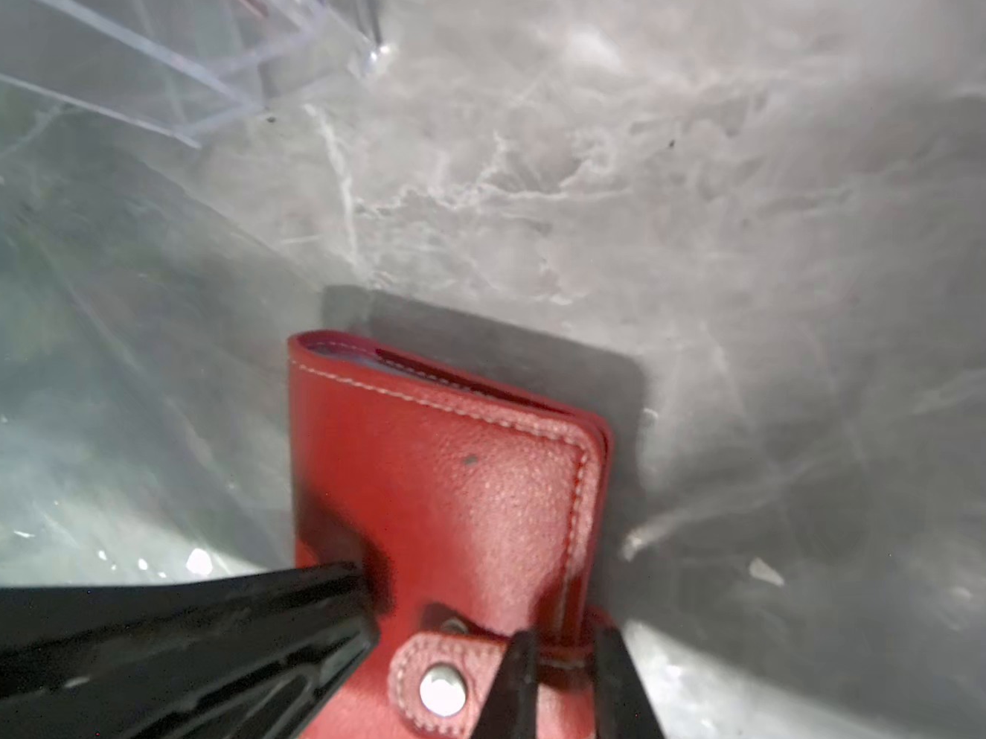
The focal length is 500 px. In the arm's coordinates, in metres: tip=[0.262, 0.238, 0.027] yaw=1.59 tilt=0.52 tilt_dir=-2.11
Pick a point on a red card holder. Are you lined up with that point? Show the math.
Red card holder: at (451, 475)
Spot straight below the gripper: (555, 652)
Error right in the image ≈ -0.021 m
Error up in the image ≈ 0.029 m
Image right, in the arm's axes = (cos(yaw), sin(yaw)) = (cos(1.59), sin(1.59)) = (-0.019, 1.000)
Image up, in the arm's axes = (-sin(yaw), cos(yaw)) = (-1.000, -0.019)
Move = error right × image right + error up × image up = -0.021 × (-0.019, 1.000) + 0.029 × (-1.000, -0.019) = (-0.029, -0.022) m
Target = tip + move = (0.262, 0.238) + (-0.029, -0.022) = (0.233, 0.216) m
Distance to move = √((-0.029)² + (-0.022)²) = 0.036 m
Lined up (within 0.02 m)? 0.036 ≥ 0.02, so no
